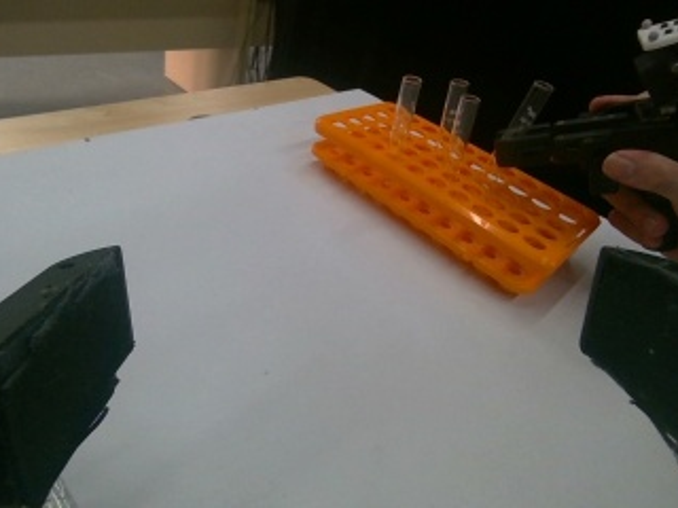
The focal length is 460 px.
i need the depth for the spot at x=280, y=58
146.5 cm

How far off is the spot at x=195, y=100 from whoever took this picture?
55.8 cm

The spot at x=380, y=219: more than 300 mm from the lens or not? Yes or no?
Yes

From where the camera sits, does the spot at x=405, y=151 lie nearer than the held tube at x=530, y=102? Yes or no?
No

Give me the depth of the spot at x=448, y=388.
28.4 cm

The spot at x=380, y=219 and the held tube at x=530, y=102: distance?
14.8 cm

